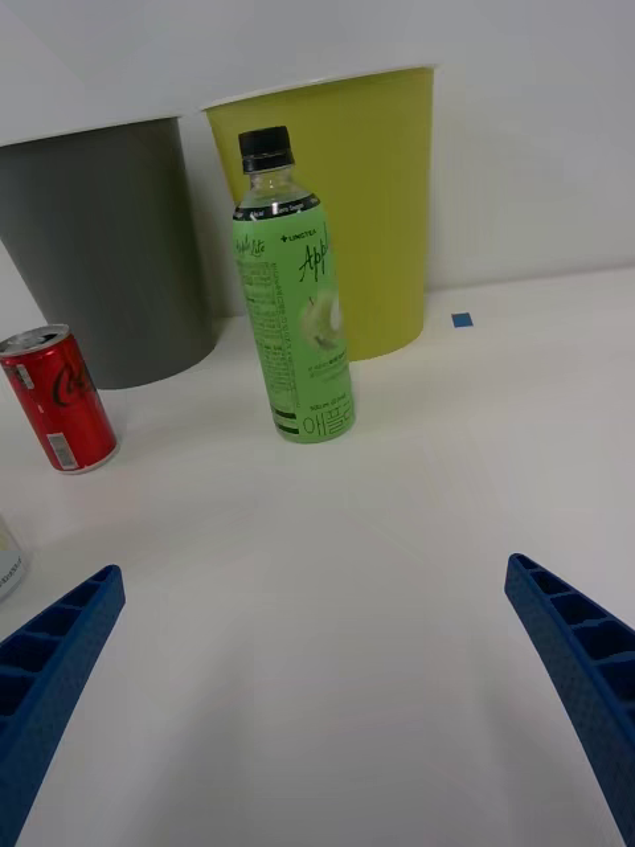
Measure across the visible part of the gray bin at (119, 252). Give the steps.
Real size ≈ 22.6 cm
Edges: (80, 133), (127, 387)
Size in pixels = √((127 − 80)² + (387 − 133)²) = 258 px
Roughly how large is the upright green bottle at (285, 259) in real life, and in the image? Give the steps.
Real size ≈ 20.4 cm
Edges: (261, 131), (319, 441)
Size in pixels = √((319 − 261)² + (441 − 131)²) = 315 px
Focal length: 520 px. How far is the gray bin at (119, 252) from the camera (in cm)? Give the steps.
Distance = focal length × real size ÷ size in pixels = 520 × 22.6 ÷ 258 = 45.6 cm
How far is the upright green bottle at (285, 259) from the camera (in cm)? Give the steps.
Distance = focal length × real size ÷ size in pixels = 520 × 20.4 ÷ 315 = 33.7 cm
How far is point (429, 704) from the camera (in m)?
0.21
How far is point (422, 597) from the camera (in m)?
0.26
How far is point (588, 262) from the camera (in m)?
0.61
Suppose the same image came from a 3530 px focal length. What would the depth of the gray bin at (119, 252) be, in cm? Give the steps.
Distance = focal length × real size ÷ size in pixels = 3530 × 22.6 ÷ 258 = 309.2 cm
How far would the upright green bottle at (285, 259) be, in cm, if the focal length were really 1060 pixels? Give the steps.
Distance = focal length × real size ÷ size in pixels = 1060 × 20.4 ÷ 315 = 68.6 cm
